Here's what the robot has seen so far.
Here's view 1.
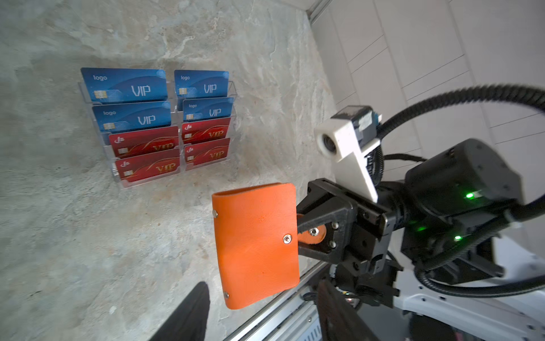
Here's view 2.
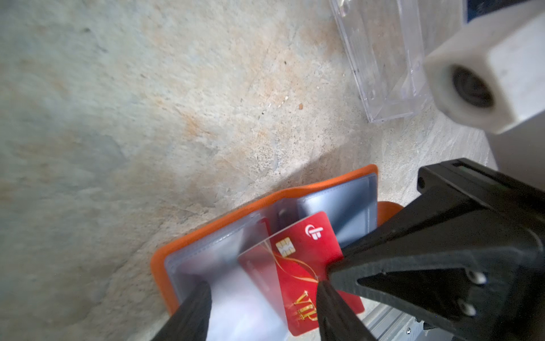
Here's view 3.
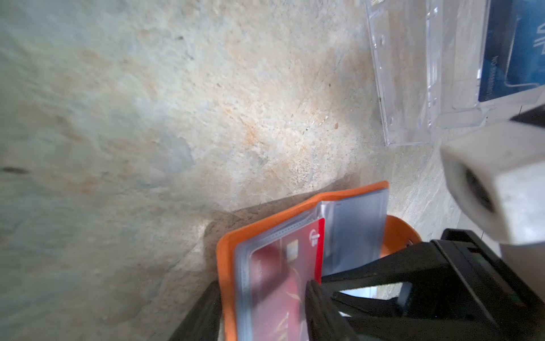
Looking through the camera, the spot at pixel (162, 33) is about 6 cm away.
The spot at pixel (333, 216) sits 13 cm from the camera.
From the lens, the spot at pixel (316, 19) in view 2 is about 12 cm away.
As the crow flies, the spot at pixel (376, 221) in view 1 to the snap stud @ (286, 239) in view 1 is 9 cm.
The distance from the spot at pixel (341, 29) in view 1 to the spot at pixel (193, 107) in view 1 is 66 cm.
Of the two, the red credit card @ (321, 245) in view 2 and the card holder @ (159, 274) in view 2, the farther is the red credit card.
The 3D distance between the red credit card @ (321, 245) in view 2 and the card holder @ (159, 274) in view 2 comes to 8 cm.
